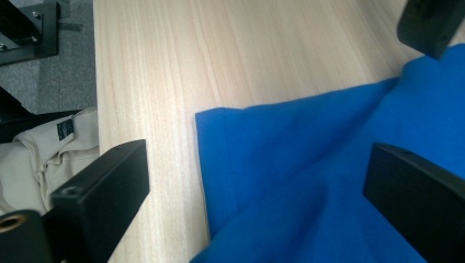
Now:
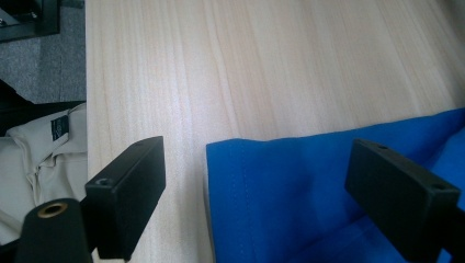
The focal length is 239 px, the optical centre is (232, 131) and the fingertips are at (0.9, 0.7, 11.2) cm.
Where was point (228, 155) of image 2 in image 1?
[213, 119]
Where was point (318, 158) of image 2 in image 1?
[285, 119]
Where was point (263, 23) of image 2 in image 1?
[239, 20]
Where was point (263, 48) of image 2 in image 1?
[240, 39]
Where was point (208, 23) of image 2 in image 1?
[195, 22]
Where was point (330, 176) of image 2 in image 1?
[295, 133]
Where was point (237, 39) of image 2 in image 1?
[218, 33]
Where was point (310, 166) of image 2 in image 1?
[279, 125]
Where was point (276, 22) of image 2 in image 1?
[250, 18]
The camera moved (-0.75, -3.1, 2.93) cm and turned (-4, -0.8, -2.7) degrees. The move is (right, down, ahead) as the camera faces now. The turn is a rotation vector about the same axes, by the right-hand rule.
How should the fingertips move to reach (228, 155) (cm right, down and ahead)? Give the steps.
Same point in image 1: (213, 119)
Lens distortion: small
Corrected for the turn = (213, 119) rotated by (4, 0.8, 2.7) degrees = (217, 101)
Parallax in y = 101 − 155 = -54 px
Pixels from centre = 101 − 131 = -30 px
Depth = (focal length × move down − pixels from centre × move ahead) / parallax = (239 × (-3.1) − (-30) × 2.93) / (-54) = (-740.9 − (-87.9)) / (-54) = -653 / (-54) = 12.1 cm
Right of the camera = (x − centre x) × depth / focal length = (228 − 232) × 12.1 / 239 = -0.2 cm
Down from the camera = (y − centre y) × depth / focal length = (155 − 131) × 12.1 / 239 = 1.2 cm
Offset = (right, down, depth) − fingertips = (-0.2, 1.2, 12.1) − (0.9, 0.7, 11.2) = (-1.1, 0.5, 0.9) cm
Between the fingers? maybe
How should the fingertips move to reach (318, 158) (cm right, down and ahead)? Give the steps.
Same point in image 1: (285, 119)
Lens distortion: small
Corrected for the turn = (285, 119) rotated by (4, 0.8, 2.7) degrees = (290, 105)
Parallax in y = 105 − 158 = -53 px
Pixels from centre = 105 − 131 = -26 px
Depth = (focal length × move down − pixels from centre × move ahead) / parallax = (239 × (-3.1) − (-26) × 2.93) / (-53) = (-740.9 − (-76.18)) / (-53) = -664.72 / (-53) = 12.5 cm
Right of the camera = (x − centre x) × depth / focal length = (318 − 232) × 12.5 / 239 = 4.5 cm
Down from the camera = (y − centre y) × depth / focal length = (158 − 131) × 12.5 / 239 = 1.4 cm
Offset = (right, down, depth) − fingertips = (4.5, 1.4, 12.5) − (0.9, 0.7, 11.2) = (3.6, 0.7, 1.3) cm
Between the fingers? maybe
